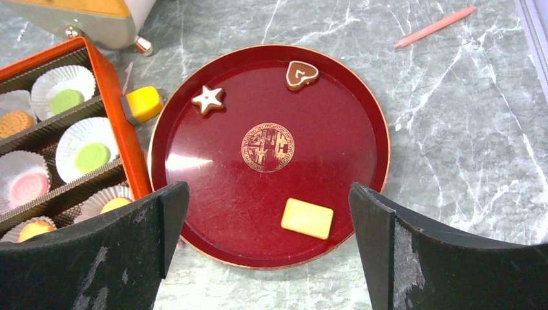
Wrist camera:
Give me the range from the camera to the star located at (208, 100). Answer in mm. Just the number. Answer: 394
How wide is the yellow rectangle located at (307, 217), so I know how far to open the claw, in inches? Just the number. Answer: 1.4
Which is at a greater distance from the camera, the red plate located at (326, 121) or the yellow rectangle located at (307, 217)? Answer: red plate
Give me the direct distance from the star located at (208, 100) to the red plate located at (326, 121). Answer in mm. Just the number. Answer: 166
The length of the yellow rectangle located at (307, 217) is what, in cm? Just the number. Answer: 5.6
